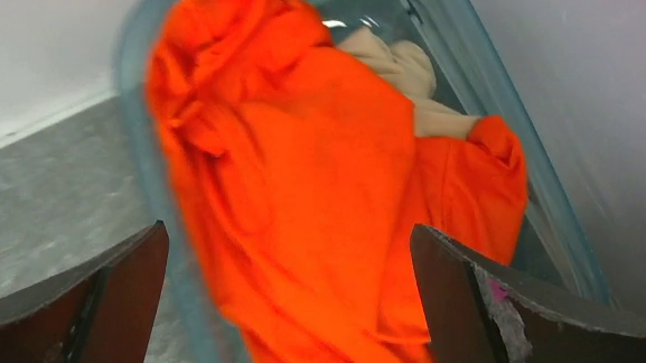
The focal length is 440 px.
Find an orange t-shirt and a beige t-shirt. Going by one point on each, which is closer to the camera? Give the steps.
Orange t-shirt: pixel (318, 239), depth ≈ 27.4 cm
Beige t-shirt: pixel (396, 59), depth ≈ 31.8 cm
Compare the depths: 27.4 < 31.8
Closer: orange t-shirt
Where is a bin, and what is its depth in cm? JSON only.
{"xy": [150, 26], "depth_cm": 30.8}
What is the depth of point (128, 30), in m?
0.306
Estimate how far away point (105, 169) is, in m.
0.368
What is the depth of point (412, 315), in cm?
28.3
